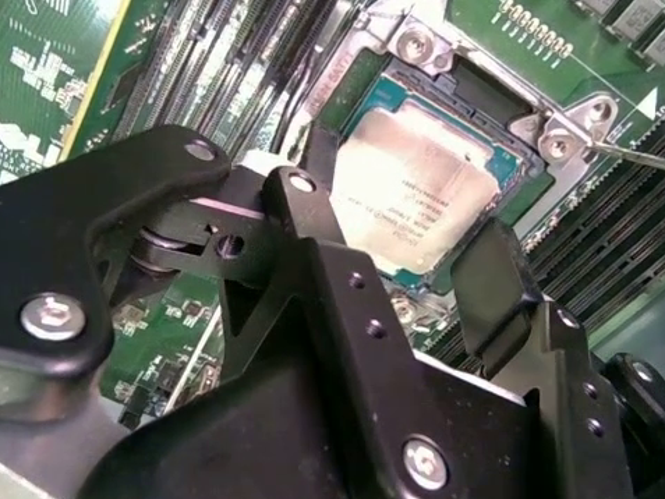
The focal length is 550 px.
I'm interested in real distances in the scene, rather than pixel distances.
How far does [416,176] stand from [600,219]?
0.192ft

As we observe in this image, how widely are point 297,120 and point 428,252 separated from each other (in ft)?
0.175

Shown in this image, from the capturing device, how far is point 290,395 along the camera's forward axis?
0.244 feet

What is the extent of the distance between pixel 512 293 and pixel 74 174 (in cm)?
9.3

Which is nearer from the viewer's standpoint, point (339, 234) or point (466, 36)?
point (339, 234)

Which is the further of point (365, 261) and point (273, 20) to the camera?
point (273, 20)

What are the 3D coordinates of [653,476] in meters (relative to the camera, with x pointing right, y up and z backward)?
(0.060, -0.043, -0.100)

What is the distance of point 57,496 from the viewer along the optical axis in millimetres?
59

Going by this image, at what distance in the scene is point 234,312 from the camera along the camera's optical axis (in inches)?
4.53

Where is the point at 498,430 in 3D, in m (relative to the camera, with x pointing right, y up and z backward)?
(0.026, -0.028, -0.086)

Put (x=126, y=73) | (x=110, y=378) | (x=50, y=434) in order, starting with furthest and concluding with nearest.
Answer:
(x=110, y=378) → (x=126, y=73) → (x=50, y=434)

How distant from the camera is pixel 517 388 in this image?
4.23 inches

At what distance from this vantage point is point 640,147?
0.479 feet

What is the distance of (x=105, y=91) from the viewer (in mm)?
123

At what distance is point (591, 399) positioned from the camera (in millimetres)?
94

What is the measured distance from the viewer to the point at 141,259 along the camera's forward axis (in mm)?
108

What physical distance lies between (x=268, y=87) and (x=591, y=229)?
4.03 inches

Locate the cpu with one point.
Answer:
[416, 184]
